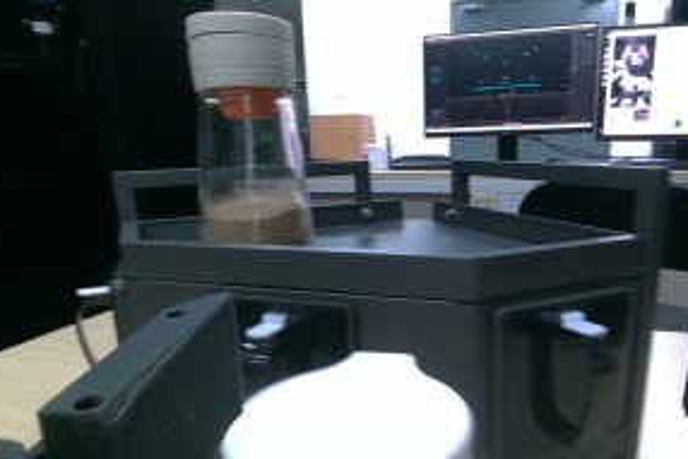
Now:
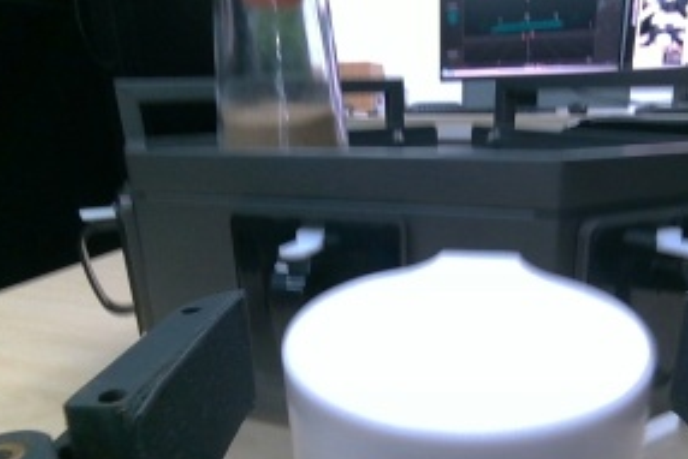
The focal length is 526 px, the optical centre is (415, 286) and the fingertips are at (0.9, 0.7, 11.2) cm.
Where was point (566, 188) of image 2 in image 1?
[481, 281]
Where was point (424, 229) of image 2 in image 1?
[370, 310]
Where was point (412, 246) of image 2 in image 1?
[359, 324]
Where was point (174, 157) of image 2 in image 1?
[162, 246]
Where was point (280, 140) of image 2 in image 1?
[252, 232]
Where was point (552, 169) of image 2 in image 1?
[469, 265]
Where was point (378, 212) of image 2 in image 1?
[331, 299]
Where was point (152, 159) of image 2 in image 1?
[143, 247]
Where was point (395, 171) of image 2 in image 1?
[346, 264]
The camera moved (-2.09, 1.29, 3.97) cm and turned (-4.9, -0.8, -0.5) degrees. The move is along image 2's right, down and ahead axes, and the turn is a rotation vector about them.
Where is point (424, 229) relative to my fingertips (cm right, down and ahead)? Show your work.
Match in image 1: (370, 310)
Lens distortion: small
With the camera's turn undone = (370, 310) rotated by (4.9, 0.8, 0.5) degrees = (377, 265)
Shift in x = 377 - 424 = -47 px
Pixels from centre = 377 - 415 = -38 px
Depth = (focal length · move right - pixels from centre · move ahead) / shift = (526 · (-2.09) - (-38) · 3.97) / (-47) = (-1099.34 - (-150.86)) / (-47) = -948.48 / (-47) = 20.2 cm
Right of the camera = (x - centre x) · depth / focal length = (424 - 415) · 20.2 / 526 = 0.3 cm
Down from the camera = (y - centre y) · depth / focal length = (229 - 286) · 20.2 / 526 = -2.2 cm
Offset = (right, down, depth) - fingertips = (0.3, -2.2, 20.2) - (0.9, 0.7, 11.2) = (-0.6, -2.9, 9.0) cm
Between the fingers? no
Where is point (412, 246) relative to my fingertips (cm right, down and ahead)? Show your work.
Match in image 1: (359, 324)
Lens distortion: small
With the camera's turn undone = (359, 324) rotated by (4.9, 0.8, 0.5) degrees = (366, 278)
Shift in x = 366 - 412 = -46 px
Pixels from centre = 366 - 415 = -49 px
Depth = (focal length · move right - pixels from centre · move ahead) / shift = (526 · (-2.09) - (-49) · 3.97) / (-46) = (-1099.34 - (-194.53)) / (-46) = -904.81 / (-46) = 19.7 cm
Right of the camera = (x - centre x) · depth / focal length = (412 - 415) · 19.7 / 526 = -0.1 cm
Down from the camera = (y - centre y) · depth / focal length = (246 - 286) · 19.7 / 526 = -1.5 cm
Offset = (right, down, depth) - fingertips = (-0.1, -1.5, 19.7) - (0.9, 0.7, 11.2) = (-1.0, -2.2, 8.5) cm
Between the fingers? no
